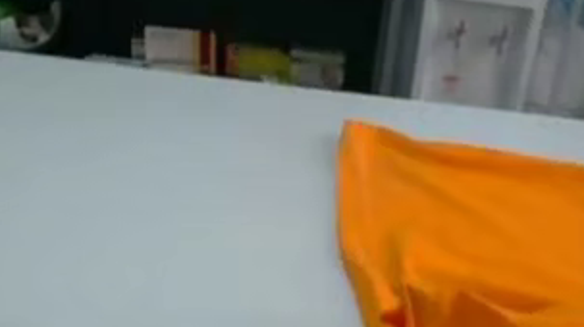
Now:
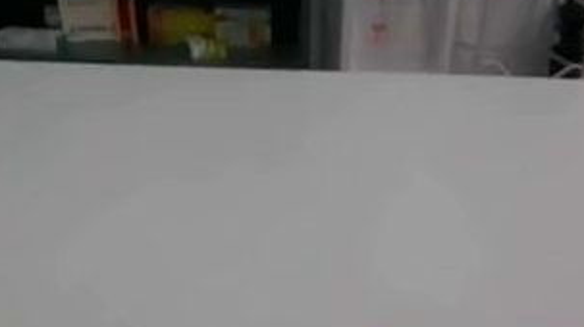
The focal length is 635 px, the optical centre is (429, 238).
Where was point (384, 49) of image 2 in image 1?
[455, 99]
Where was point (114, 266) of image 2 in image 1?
[130, 270]
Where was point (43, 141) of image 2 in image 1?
[86, 136]
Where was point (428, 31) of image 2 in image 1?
[501, 87]
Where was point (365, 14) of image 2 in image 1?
[438, 65]
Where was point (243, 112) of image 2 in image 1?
[303, 129]
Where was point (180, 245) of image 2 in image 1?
[209, 255]
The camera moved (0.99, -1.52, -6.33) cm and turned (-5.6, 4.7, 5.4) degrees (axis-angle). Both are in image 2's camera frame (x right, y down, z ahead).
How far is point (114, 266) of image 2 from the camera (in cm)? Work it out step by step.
Same point in image 1: (130, 270)
Lens distortion: small
Without the rotation = (130, 270) rotated by (5.6, -4.7, -5.4) degrees = (66, 240)
Shift in x = 66 - 114 = -48 px
Pixels from centre = 66 - 429 = -363 px
Depth = (focal length × move right - pixels from centre × move ahead) / shift = (635 × 0.99 - (-363) × (-6.33)) / (-48) = (628.65 - 2297.79) / (-48) = -1669.14 / (-48) = 34.8 cm
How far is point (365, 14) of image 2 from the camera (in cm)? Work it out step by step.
Same point in image 1: (438, 65)
Lens distortion: small
Without the rotation = (438, 65) rotated by (5.6, -4.7, -5.4) degrees = (365, -2)
Shift in y = -2 - 14 = -16 px
Pixels from centre = -2 - 238 = -240 px
Depth = (focal length × move down - pixels from centre × move ahead) / shift = (635 × (-1.52) - (-240) × (-6.33)) / (-16) = (-965.2 - 1519.2) / (-16) = -2484.4 / (-16) = 155.3 cm
